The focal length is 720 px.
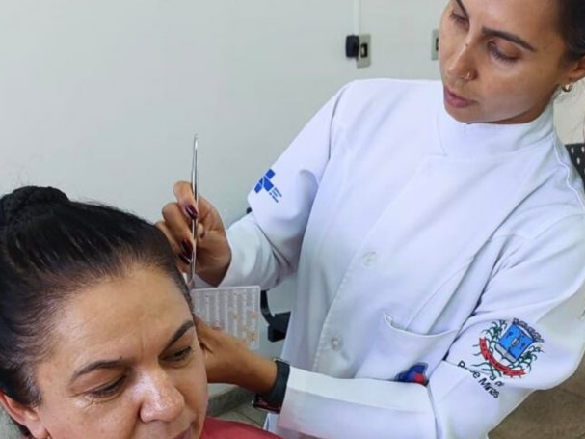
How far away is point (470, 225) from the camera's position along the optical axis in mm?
1013

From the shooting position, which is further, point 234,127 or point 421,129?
point 234,127

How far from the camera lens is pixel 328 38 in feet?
8.06

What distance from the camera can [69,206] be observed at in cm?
94

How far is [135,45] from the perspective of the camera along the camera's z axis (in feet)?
6.63

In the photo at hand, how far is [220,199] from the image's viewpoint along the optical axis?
2365 mm

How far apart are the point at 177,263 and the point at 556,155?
56 cm

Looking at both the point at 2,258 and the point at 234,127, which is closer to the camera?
the point at 2,258

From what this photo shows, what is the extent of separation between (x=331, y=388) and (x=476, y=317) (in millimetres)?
225

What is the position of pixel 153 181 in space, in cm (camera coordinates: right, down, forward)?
(-42, -11, 217)

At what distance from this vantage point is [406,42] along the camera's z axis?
8.84 feet

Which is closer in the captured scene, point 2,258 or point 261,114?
point 2,258

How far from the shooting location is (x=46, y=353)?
83 cm

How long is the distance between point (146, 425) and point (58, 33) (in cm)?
134

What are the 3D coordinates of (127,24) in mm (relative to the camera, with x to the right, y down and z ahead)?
(-450, -532, 1992)

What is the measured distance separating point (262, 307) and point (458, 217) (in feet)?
4.64

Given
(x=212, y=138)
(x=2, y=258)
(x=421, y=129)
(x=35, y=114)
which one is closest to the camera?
(x=2, y=258)

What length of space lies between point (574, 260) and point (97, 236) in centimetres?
62

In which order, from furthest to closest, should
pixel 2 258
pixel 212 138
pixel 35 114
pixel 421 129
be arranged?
pixel 212 138
pixel 35 114
pixel 421 129
pixel 2 258

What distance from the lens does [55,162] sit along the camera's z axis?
196cm

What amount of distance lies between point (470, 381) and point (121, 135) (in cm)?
140

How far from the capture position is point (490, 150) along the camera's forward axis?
1035 millimetres

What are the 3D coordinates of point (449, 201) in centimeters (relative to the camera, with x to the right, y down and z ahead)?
(23, -3, 103)
